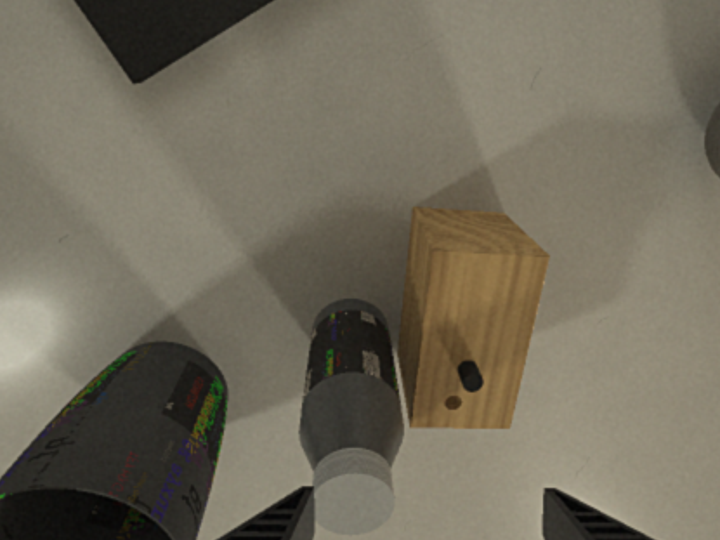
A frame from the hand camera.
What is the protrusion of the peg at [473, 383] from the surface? 1.2 centimeters
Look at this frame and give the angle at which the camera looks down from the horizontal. 69°
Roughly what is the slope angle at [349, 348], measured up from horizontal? 90°
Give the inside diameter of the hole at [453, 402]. 0.8 centimeters
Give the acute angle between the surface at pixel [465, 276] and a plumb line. 90°
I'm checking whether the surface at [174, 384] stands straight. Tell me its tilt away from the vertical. 4°
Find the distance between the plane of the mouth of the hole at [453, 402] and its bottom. 0.4 centimeters
